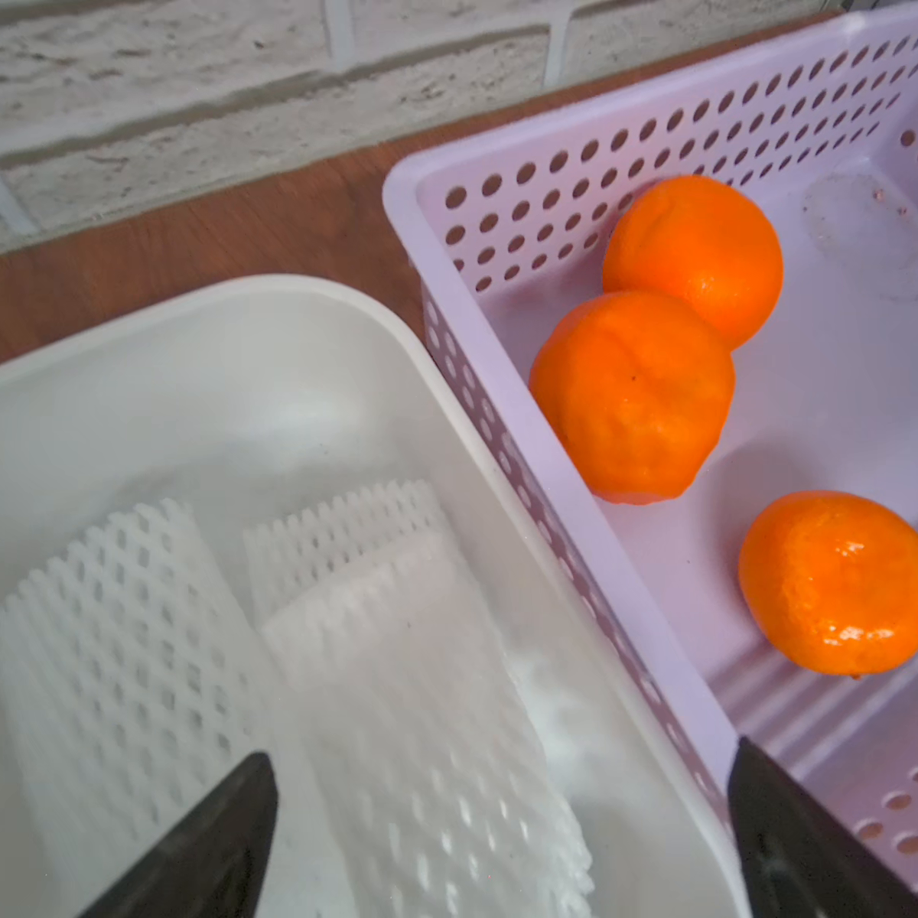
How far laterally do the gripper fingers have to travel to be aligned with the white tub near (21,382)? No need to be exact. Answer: Left 14 centimetres
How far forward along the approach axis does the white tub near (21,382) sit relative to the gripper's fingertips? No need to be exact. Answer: Roughly 8 centimetres
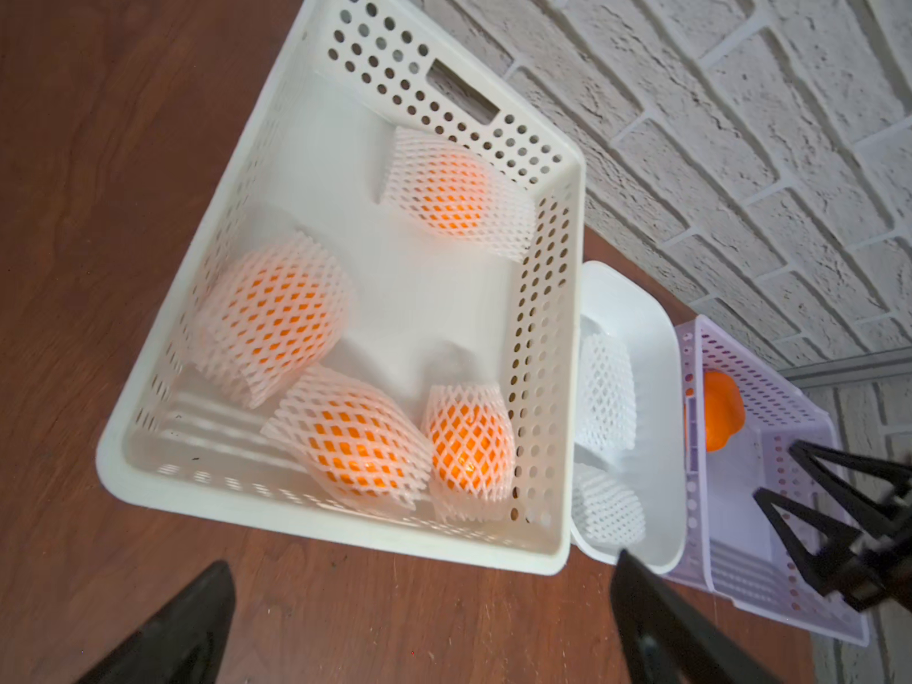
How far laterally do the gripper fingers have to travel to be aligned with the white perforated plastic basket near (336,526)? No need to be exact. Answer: Left 4 centimetres
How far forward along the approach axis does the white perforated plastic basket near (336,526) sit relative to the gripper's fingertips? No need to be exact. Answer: Roughly 6 centimetres
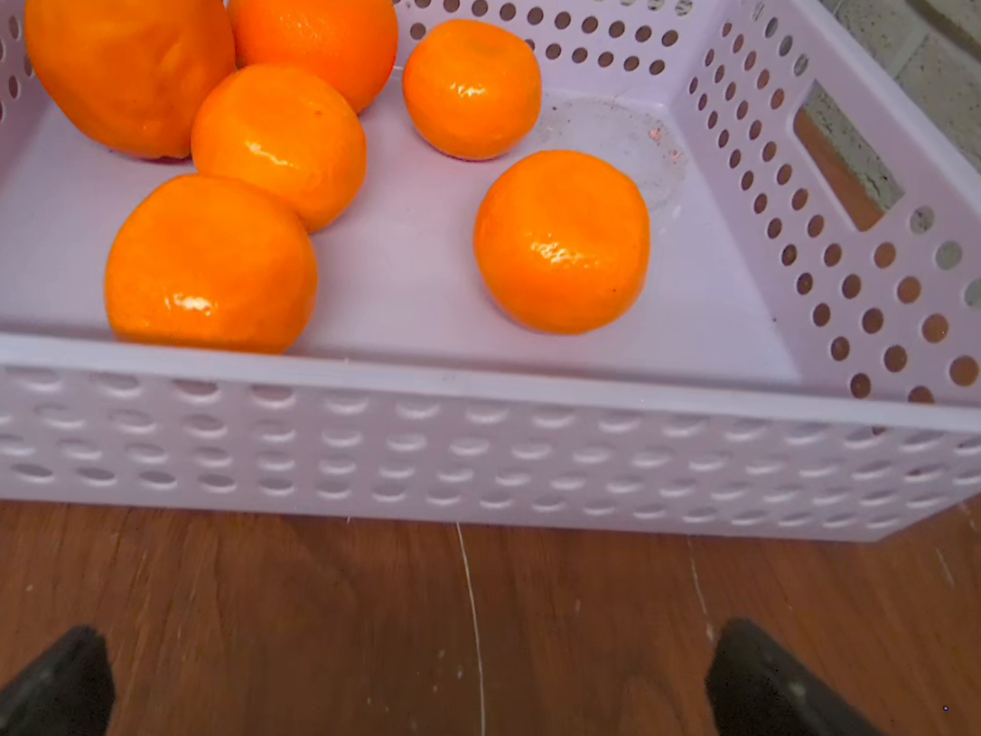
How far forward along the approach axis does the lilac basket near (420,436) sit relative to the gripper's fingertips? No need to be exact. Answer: Roughly 4 centimetres
